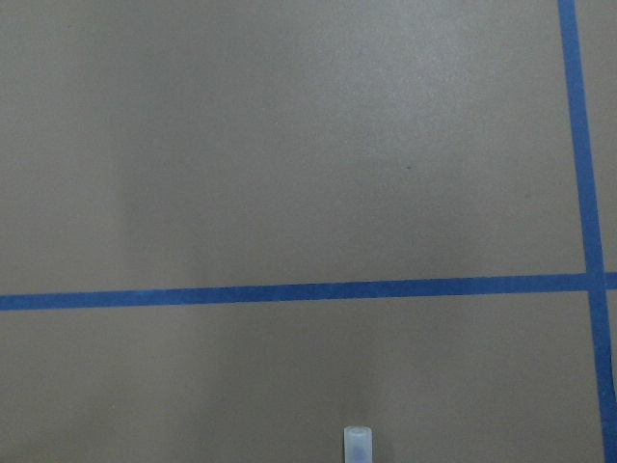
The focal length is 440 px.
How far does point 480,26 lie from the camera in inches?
10.93

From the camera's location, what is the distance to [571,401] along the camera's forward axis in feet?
0.824

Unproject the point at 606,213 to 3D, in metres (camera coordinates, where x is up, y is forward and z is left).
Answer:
(0.010, 0.260, -0.175)

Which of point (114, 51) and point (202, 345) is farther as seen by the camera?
point (114, 51)

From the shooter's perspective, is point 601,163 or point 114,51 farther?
point 114,51

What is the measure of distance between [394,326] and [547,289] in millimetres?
91

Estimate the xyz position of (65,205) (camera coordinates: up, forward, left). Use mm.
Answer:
(16, 290, 159)

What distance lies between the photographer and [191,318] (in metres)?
0.275

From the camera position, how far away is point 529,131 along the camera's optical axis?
26.8 centimetres

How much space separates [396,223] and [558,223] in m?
0.094

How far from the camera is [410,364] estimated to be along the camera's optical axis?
0.261m

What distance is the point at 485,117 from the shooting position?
272 mm

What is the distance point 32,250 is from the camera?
28.9 centimetres

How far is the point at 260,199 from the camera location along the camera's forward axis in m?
0.279

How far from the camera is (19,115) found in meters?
0.299

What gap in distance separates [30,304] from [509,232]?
0.302m

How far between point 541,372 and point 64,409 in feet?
0.945

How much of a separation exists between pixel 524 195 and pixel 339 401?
16.5 cm

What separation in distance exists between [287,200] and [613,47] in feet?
0.719

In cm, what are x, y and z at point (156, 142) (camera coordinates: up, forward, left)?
(5.7, 28.9, 9.9)
